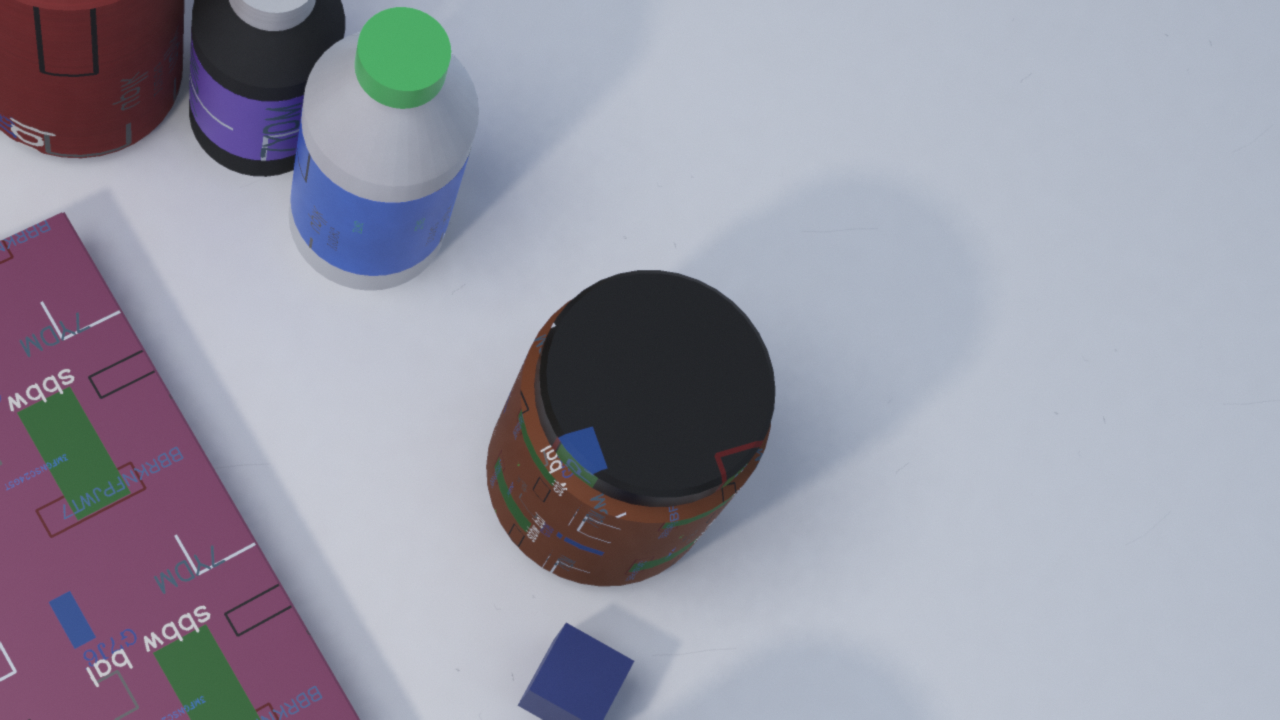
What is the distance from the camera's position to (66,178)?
2.766 feet

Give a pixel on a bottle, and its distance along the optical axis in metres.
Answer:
(381,151), 0.754 metres

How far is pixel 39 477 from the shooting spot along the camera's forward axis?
774mm

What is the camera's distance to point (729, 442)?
2.427 feet

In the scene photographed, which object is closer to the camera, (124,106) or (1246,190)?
(124,106)

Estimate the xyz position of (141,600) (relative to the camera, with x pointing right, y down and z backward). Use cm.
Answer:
(-16.7, 8.0, -76.7)

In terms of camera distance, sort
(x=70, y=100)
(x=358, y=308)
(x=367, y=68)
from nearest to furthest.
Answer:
(x=367, y=68)
(x=70, y=100)
(x=358, y=308)

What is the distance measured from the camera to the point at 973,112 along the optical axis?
928 mm

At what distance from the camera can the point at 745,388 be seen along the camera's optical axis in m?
0.75

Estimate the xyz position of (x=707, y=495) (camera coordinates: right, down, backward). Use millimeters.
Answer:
(22, 44, -744)

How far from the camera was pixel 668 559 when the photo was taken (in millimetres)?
809

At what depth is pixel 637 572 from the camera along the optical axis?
0.81m

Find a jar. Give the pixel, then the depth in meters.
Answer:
[630, 427], 0.735 meters

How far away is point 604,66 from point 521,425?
203 mm

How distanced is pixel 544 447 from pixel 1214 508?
0.963ft

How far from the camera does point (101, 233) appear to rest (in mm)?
839

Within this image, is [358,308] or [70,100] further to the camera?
[358,308]

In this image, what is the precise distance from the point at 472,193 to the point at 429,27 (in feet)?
0.47

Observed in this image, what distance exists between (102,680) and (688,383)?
0.22 m
